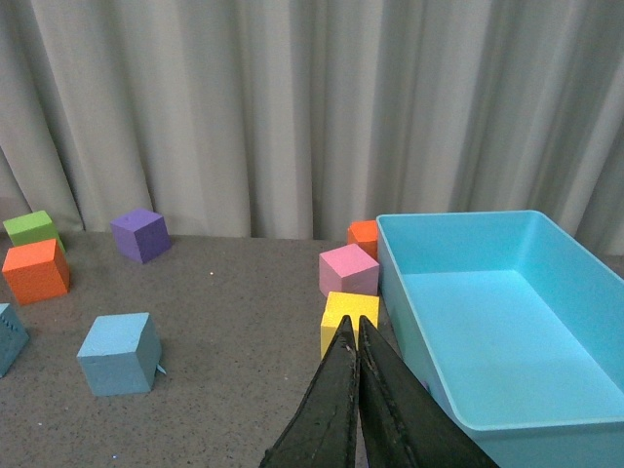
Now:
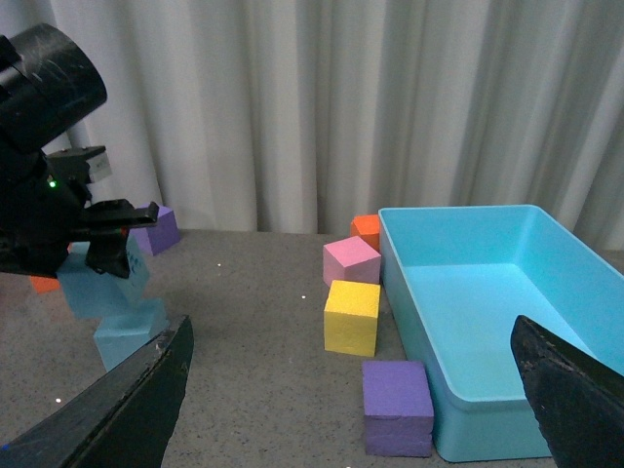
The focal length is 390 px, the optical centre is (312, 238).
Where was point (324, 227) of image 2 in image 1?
[320, 232]
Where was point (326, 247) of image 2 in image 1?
[322, 255]
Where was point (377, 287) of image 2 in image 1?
[376, 298]
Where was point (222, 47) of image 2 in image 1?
[213, 47]
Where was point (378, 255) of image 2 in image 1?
[376, 264]
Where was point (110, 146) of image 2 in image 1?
[97, 150]
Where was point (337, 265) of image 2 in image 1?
[334, 275]
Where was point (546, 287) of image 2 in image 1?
[549, 295]
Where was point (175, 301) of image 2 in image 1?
[165, 313]
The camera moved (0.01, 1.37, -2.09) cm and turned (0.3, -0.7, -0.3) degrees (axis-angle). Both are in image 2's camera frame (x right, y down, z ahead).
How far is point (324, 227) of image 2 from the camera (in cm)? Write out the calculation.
Same point in image 1: (320, 232)
Lens distortion: small
Without the rotation = (320, 232) rotated by (-0.3, 0.7, 0.3) degrees = (325, 234)
Parallax in y = 234 - 227 = 7 px, too small to triangulate
Depth by eye: about 74.8 cm
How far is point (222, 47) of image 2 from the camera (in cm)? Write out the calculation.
Same point in image 1: (213, 47)
Lens distortion: small
Without the rotation = (213, 47) rotated by (-0.3, 0.7, 0.3) degrees = (219, 50)
Parallax in x = 219 - 222 = -3 px, too small to triangulate
Depth by eye: about 56.0 cm
